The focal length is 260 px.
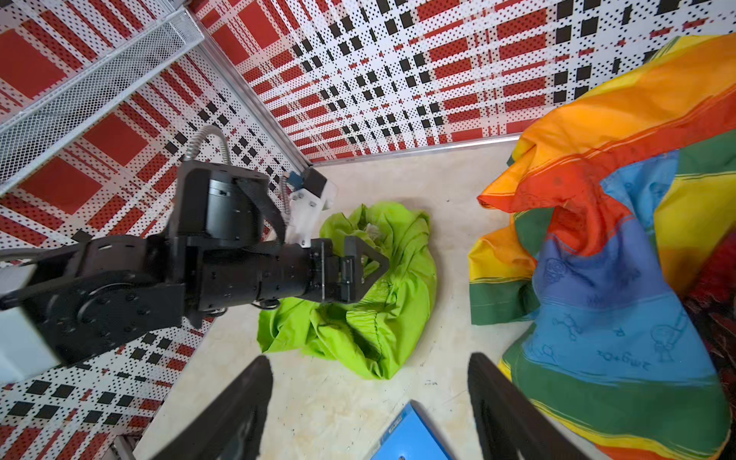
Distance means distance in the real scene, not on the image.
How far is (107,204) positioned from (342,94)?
20.65 inches

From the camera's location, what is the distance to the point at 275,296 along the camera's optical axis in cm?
26.9

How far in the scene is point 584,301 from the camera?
0.689 feet

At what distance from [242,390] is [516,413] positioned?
0.246 ft

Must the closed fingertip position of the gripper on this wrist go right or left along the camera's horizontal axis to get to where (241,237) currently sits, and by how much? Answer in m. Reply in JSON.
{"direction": "left", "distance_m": 0.114}

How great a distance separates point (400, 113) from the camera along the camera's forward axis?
61.1 cm

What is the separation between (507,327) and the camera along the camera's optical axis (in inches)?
12.71

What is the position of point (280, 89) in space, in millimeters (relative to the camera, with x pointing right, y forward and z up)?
(-238, 666, 328)

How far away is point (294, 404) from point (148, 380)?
40.9 centimetres

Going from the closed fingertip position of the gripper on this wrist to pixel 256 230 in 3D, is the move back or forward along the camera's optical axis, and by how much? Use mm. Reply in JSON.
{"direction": "forward", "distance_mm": 142}

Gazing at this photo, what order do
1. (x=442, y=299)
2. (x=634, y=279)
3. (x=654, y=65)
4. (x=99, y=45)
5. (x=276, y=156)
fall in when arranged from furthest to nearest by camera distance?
(x=276, y=156) > (x=99, y=45) > (x=442, y=299) > (x=654, y=65) > (x=634, y=279)

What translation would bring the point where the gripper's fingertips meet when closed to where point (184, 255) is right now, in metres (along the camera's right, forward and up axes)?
(-0.151, 0.114, 0.028)

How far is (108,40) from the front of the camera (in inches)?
19.30

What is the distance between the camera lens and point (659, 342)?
6.96 inches

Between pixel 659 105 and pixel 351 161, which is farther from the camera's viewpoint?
pixel 351 161

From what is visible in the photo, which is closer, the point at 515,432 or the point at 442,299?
the point at 515,432

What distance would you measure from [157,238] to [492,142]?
573mm

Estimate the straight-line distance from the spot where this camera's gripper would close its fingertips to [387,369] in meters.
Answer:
0.266

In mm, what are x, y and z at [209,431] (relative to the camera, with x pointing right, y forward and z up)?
(-39, 61, -46)

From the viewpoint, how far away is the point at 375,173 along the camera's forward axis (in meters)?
0.639

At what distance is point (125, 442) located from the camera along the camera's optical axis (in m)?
0.514

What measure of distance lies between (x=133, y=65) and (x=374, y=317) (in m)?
0.637

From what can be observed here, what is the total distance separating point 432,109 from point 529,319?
438mm

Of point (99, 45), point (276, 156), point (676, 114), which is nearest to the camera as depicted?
point (676, 114)

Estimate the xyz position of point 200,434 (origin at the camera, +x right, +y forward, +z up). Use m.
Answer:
(-0.040, 0.060, -0.046)

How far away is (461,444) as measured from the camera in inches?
11.01

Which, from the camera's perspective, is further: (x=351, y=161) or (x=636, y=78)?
(x=351, y=161)
